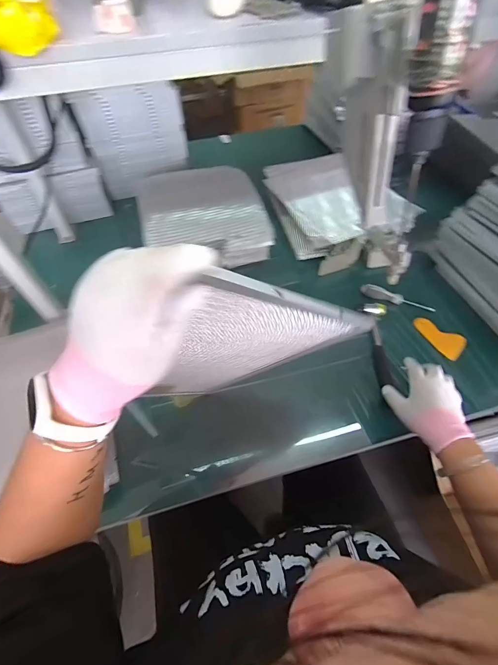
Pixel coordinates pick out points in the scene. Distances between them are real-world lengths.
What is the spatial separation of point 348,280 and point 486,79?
1.343m

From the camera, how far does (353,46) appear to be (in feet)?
0.864

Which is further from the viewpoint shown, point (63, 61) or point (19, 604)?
point (63, 61)

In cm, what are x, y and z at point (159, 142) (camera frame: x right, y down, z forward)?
(-25.3, -52.7, 84.8)

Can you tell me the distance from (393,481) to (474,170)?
97.5 centimetres

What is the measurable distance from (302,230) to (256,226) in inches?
4.96

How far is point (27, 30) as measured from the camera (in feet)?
1.046

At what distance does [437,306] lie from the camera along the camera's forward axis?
2.550ft

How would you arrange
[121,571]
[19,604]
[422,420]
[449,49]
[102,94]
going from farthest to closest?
1. [121,571]
2. [102,94]
3. [422,420]
4. [19,604]
5. [449,49]

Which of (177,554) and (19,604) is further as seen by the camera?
(177,554)

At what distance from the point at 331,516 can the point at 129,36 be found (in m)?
0.886

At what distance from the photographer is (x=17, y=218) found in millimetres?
823

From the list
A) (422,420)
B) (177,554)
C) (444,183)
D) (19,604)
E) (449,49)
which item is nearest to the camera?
(449,49)

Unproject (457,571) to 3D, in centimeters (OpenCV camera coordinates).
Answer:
(52.1, 60.0, 79.3)

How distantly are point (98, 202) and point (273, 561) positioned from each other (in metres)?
0.923

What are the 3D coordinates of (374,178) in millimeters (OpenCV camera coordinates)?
(128, -158, 324)

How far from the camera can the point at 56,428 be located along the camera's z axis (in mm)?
215

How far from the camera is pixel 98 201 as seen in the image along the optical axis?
0.849 m

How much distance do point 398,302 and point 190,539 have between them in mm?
698

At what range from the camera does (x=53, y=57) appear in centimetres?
36.4

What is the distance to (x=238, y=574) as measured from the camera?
0.287 meters

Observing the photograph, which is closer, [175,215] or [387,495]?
[175,215]

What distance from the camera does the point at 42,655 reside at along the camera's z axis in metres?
0.235
